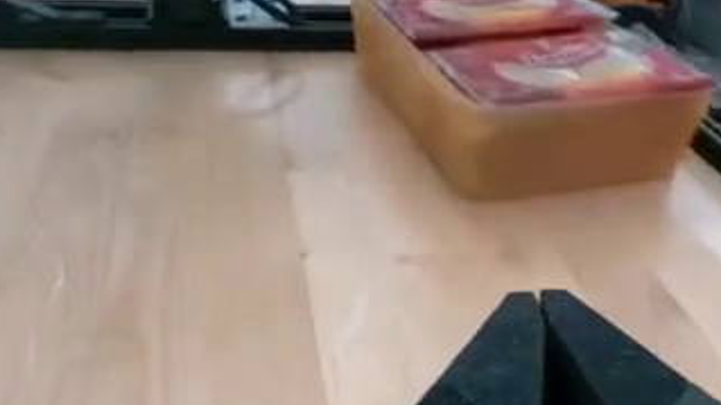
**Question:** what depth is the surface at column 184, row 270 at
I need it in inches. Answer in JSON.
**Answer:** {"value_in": 14.6}

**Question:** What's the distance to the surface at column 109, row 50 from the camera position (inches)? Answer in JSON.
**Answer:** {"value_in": 24.1}

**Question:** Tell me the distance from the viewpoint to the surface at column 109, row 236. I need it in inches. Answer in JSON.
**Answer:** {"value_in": 15.5}

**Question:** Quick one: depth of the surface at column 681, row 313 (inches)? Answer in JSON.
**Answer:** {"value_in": 14.0}

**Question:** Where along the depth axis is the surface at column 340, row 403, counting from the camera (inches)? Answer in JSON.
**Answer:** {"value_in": 11.8}

